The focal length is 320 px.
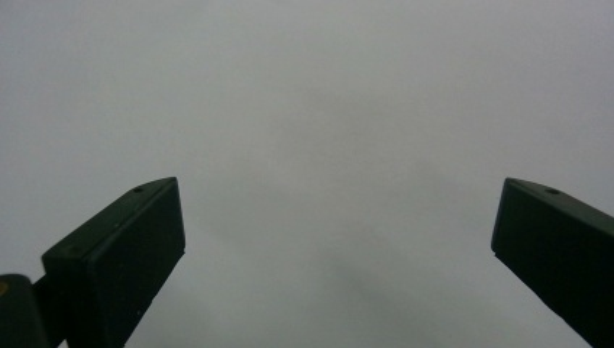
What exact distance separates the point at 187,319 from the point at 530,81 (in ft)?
0.823

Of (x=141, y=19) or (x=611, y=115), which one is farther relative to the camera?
(x=141, y=19)

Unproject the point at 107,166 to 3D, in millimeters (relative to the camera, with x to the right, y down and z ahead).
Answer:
(-123, -5, 194)

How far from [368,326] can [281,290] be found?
0.044 m

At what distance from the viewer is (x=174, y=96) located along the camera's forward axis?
217 millimetres

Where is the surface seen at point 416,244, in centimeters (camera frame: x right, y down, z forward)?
(5.7, 3.6, 16.2)

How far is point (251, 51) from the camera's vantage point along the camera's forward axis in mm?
234

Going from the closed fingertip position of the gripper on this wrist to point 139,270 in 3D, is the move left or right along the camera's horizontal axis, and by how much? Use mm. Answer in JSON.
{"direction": "left", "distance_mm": 47}

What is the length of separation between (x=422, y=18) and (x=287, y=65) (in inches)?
4.44

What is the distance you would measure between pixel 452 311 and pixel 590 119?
0.493ft

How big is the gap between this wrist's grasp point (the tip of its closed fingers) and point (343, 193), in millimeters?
66

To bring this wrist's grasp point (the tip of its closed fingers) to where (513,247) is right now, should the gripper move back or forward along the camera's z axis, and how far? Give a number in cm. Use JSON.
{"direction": "back", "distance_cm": 3.0}

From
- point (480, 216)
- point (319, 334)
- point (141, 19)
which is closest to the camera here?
point (319, 334)

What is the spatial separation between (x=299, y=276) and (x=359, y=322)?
3.6 cm

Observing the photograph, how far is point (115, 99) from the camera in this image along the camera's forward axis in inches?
8.62

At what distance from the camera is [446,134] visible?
19.2cm

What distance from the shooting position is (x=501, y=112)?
0.647 feet

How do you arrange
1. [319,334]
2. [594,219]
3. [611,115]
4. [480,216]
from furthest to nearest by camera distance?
[611,115] → [480,216] → [319,334] → [594,219]

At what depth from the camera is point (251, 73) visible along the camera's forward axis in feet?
0.735

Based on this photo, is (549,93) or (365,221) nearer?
(365,221)

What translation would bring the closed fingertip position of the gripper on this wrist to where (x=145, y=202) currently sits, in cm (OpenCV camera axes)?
(-4.8, 0.0, -3.7)

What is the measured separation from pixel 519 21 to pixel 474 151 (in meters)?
0.128

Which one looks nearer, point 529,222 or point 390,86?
point 529,222

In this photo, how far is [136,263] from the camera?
0.231ft

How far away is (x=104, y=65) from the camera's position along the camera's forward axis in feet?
0.772

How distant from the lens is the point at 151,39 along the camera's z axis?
247mm

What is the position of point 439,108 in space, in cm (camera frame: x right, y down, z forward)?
(8.5, -4.2, 20.1)
